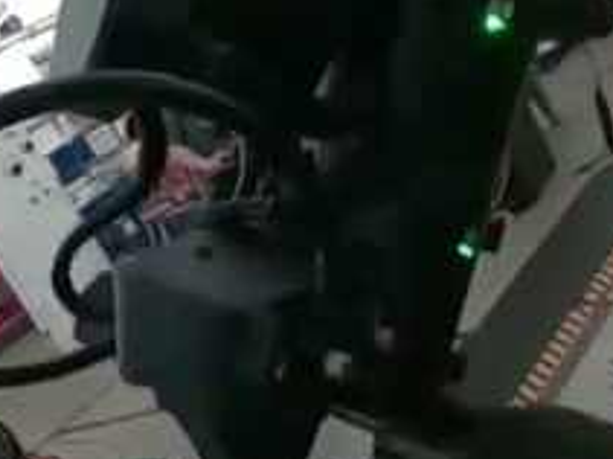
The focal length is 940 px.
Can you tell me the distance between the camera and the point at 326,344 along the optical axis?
23.4 cm

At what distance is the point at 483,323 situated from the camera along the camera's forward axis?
135.47 inches

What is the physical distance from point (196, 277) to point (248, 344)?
21 millimetres

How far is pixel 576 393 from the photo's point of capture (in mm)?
2675

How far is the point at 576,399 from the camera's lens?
8.652ft

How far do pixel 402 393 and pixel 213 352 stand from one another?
0.173 ft

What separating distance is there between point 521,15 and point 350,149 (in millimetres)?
55

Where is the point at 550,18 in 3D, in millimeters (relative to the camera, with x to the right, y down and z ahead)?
(62, -54, 267)

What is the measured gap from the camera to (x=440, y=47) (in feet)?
0.80

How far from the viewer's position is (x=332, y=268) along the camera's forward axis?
23.8cm

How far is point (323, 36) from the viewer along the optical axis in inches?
9.61

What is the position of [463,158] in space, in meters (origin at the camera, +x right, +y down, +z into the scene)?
(0.037, -0.017, 0.243)

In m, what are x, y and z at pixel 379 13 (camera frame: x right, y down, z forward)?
(0.016, -0.053, 0.246)

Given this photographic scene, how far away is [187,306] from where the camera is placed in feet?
0.72

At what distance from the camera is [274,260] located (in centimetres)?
23.4
